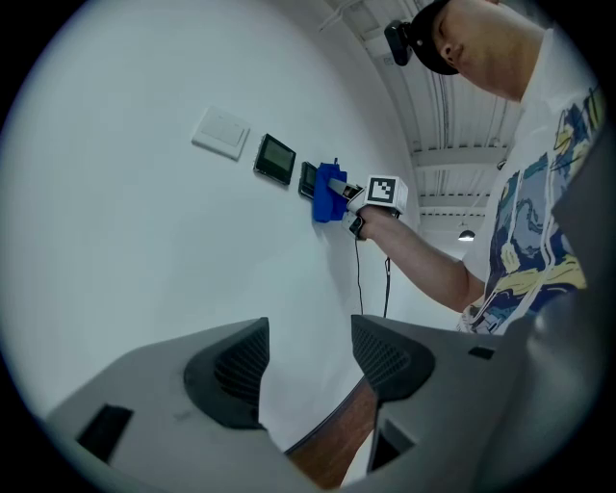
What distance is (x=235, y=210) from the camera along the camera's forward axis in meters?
0.237

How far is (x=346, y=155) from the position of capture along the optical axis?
48.2cm

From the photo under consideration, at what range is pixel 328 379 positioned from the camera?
0.477m

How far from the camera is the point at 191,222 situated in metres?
0.187

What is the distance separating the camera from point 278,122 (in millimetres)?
276

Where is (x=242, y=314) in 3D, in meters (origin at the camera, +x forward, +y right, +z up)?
(0.249, -0.128, -0.132)

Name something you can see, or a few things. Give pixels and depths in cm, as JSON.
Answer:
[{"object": "cloth", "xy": [329, 200], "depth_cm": 37.0}]

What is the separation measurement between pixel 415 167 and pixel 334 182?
2.031 meters

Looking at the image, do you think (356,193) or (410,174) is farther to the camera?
(410,174)

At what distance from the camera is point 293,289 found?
33.8cm

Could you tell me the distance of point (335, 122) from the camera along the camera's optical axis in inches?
16.90

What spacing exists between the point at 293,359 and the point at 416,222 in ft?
5.893

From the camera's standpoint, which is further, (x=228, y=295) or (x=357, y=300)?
(x=357, y=300)

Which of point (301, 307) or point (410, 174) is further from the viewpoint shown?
point (410, 174)

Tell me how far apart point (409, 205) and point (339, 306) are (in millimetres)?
1250

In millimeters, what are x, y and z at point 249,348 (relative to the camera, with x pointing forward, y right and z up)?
(62, -30, -52)

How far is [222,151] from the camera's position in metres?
0.205

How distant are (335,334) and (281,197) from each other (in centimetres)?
48.9
